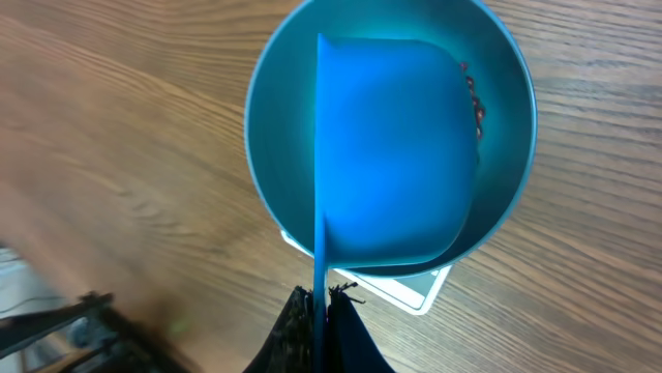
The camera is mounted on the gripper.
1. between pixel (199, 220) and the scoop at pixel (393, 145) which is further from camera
pixel (199, 220)
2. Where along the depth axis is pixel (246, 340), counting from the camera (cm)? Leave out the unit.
39.8
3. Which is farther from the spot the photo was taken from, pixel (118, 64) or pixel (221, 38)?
pixel (118, 64)
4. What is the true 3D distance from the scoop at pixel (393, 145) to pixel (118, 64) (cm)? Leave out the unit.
45.3
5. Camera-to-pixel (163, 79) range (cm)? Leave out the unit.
38.8
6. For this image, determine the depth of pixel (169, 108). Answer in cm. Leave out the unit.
39.2
